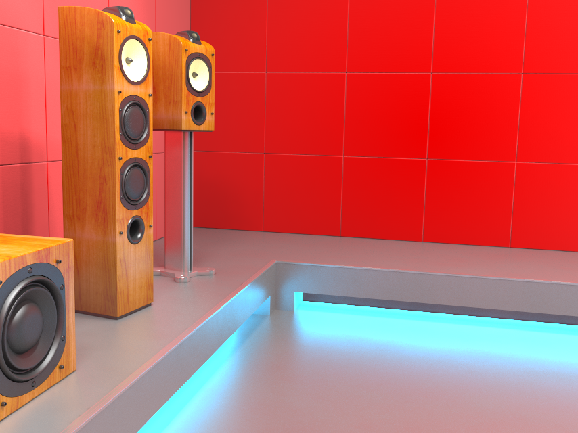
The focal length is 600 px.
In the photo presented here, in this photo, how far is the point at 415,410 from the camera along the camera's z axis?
1988 millimetres

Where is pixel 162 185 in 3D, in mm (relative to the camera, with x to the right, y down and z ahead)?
(-738, -184, 3510)

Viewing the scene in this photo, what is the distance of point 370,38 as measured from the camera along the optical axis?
3527 millimetres

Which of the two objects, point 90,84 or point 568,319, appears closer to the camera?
point 90,84

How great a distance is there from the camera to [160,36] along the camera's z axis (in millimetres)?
2471

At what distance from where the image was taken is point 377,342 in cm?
261

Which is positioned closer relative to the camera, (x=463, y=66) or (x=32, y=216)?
(x=32, y=216)

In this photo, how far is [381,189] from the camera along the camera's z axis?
364cm

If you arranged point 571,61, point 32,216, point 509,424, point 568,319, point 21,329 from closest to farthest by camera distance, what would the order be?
point 21,329 < point 509,424 < point 32,216 < point 568,319 < point 571,61

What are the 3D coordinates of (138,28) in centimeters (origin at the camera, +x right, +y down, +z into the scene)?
(-51, -64, 201)

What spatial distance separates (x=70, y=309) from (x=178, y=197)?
1.09 m

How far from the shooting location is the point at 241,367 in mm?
2309

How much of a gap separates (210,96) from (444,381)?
4.90 ft

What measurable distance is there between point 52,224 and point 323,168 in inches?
68.0

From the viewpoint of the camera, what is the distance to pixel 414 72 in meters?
3.50

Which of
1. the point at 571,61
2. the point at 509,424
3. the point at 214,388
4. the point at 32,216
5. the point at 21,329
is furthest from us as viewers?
the point at 571,61

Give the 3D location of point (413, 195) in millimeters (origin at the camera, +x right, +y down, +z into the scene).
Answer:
(749, -124, 3595)

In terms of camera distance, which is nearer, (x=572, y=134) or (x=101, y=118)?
(x=101, y=118)

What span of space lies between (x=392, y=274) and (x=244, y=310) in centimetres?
78

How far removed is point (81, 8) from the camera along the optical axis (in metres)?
1.94

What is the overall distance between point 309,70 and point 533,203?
1.53 meters

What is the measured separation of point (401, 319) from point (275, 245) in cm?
84

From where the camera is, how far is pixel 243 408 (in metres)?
1.97
